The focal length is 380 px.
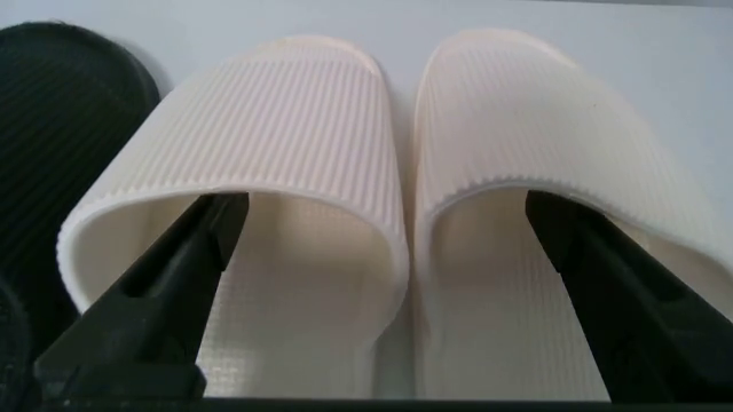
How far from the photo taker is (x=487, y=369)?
14.3 centimetres

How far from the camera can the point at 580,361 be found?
138 millimetres

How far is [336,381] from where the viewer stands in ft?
0.473

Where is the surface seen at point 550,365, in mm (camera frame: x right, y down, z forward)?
(69, 61, 139)

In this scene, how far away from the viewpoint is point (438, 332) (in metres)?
0.149

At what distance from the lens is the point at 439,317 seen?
0.507 ft

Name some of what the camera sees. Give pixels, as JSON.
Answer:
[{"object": "white slippers", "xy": [286, 126]}]

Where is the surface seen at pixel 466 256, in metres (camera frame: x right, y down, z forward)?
(0.042, 0.022, 0.155)

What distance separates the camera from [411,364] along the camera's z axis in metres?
0.151

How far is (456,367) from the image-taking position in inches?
5.69

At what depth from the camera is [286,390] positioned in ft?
0.470
